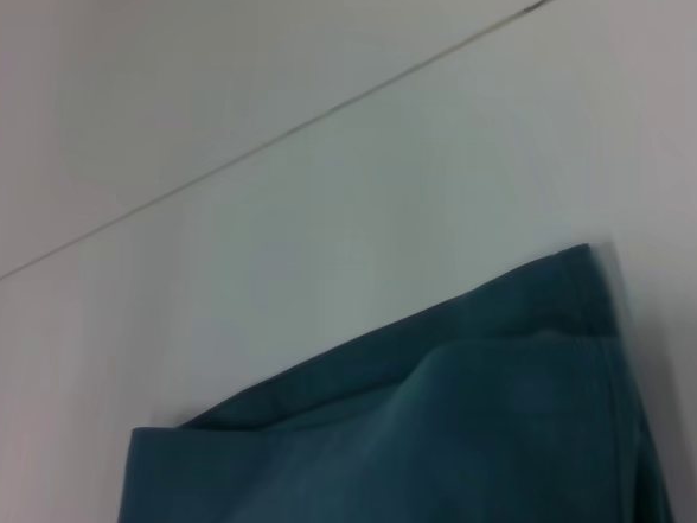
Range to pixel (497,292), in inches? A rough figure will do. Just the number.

11

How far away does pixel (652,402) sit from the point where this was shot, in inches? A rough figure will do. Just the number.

9

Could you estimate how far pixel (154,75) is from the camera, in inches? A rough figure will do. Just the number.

20

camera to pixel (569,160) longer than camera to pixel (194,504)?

Nope.

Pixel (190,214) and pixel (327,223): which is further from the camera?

pixel (190,214)

